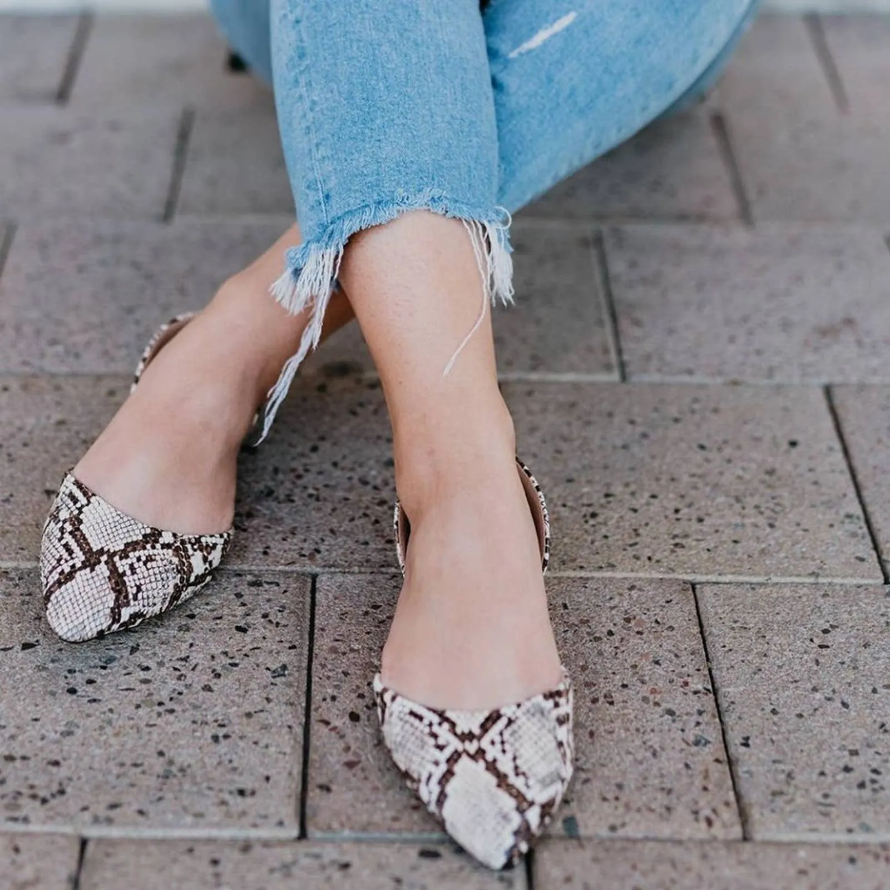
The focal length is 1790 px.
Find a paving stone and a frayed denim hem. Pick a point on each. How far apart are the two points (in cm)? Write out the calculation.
Paving stone: at (613, 714), depth ≈ 88.3 cm
Frayed denim hem: at (327, 259), depth ≈ 86.4 cm
Gap across the image ≈ 26.3 cm
Depth gap = 88.3 - 86.4 = 1.9 cm
Total distance = √(gap across the image² + depth gap²) = √(26.3² + 1.9²) = 26.4 cm
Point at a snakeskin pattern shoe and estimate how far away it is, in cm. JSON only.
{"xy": [484, 747], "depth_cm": 81.9}
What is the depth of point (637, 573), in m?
0.966
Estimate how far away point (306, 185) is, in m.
0.859
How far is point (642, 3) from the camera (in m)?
0.936
